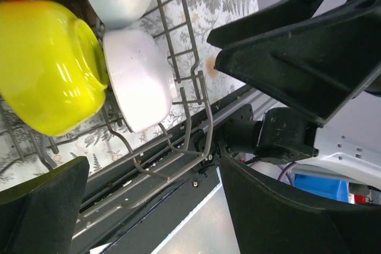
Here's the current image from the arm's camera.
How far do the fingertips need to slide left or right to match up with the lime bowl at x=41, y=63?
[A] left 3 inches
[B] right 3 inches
[A] left 3 inches
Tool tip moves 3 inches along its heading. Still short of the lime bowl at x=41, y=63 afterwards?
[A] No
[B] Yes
[A] No
